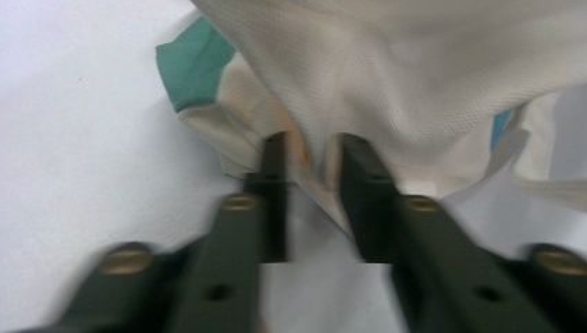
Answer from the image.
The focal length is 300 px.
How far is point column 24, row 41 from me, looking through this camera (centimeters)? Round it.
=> 17 cm
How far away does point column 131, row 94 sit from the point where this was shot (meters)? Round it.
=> 0.16 m
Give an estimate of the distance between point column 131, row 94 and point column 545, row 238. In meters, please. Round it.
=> 0.23 m
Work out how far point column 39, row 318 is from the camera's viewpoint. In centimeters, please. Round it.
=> 11 cm
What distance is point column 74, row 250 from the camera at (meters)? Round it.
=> 0.12 m
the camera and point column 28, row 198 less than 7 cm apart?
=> Nope
